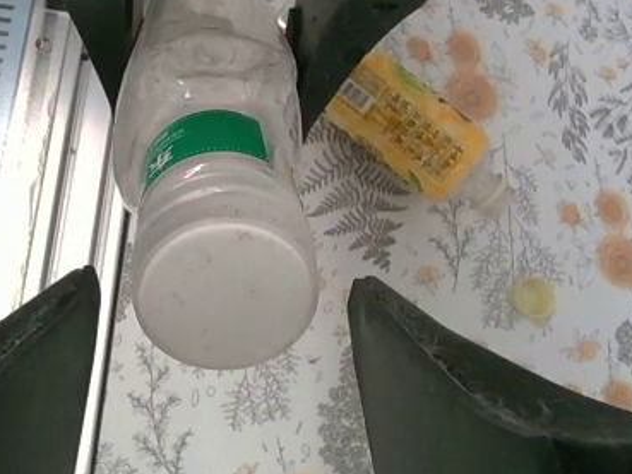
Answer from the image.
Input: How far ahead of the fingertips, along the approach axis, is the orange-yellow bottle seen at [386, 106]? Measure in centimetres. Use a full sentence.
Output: The gripper's remaining advance to be level with the orange-yellow bottle seen at [386, 106] is 26.5 cm.
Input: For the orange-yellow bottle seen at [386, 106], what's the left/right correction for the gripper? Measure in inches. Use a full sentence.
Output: Measured sideways from the fingers, the position of the orange-yellow bottle seen at [386, 106] is 4.2 in to the right.
